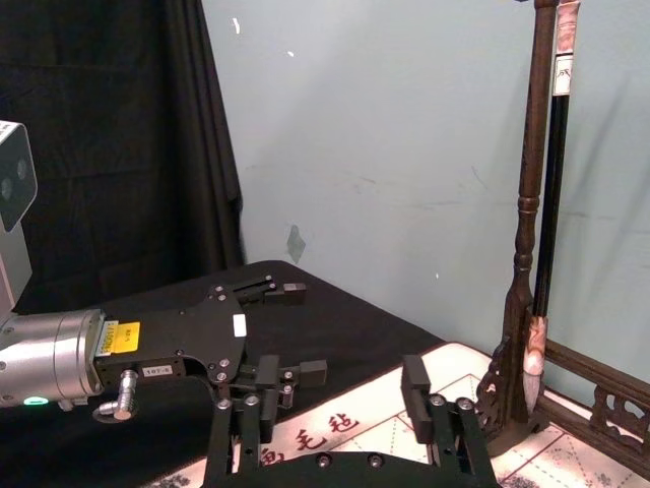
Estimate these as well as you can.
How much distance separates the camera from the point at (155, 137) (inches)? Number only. 30.9
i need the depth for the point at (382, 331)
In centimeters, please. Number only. 49.4
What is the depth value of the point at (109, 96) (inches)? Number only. 28.2
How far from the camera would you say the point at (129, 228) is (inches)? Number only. 30.8
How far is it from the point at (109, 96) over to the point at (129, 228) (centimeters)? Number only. 24.6
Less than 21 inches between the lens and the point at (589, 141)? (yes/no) yes
